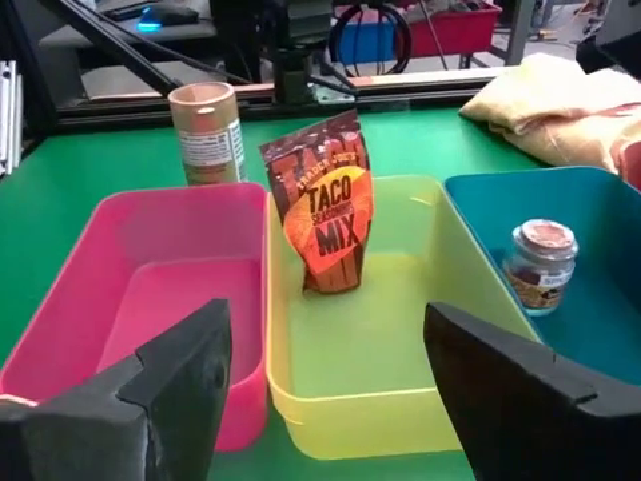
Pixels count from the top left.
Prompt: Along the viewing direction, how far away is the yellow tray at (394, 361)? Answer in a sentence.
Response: That's 271 mm.

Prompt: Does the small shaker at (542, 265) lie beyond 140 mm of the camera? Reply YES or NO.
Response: YES.

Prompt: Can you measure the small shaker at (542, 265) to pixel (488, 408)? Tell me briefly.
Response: Estimated: 222 mm.

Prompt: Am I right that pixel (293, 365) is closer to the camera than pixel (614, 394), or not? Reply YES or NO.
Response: NO.

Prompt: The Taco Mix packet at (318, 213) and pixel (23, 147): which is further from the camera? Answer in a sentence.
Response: Pixel (23, 147) lies farther out.

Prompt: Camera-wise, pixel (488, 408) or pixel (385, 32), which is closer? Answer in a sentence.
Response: That's pixel (488, 408).

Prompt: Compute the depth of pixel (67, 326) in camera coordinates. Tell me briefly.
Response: Looks like 238 mm.

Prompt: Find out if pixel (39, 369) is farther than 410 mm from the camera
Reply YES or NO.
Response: NO.

